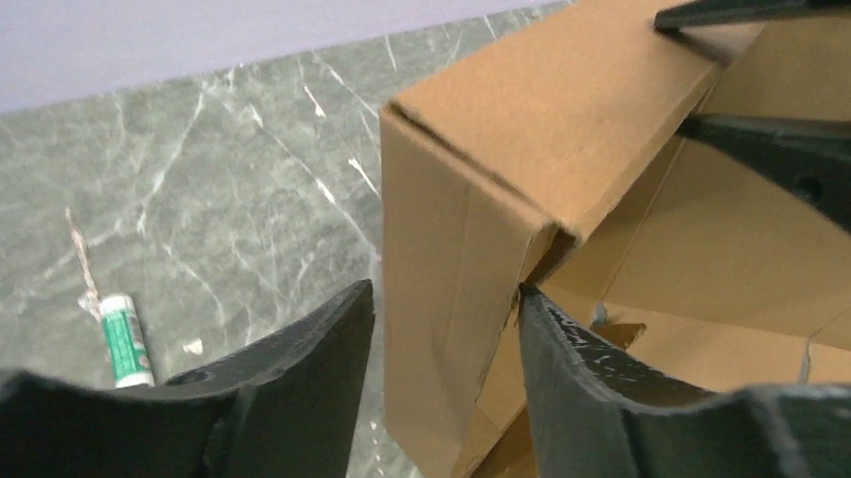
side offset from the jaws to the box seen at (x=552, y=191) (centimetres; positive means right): 2.8
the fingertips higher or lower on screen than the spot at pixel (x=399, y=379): higher
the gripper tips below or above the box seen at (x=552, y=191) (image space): below
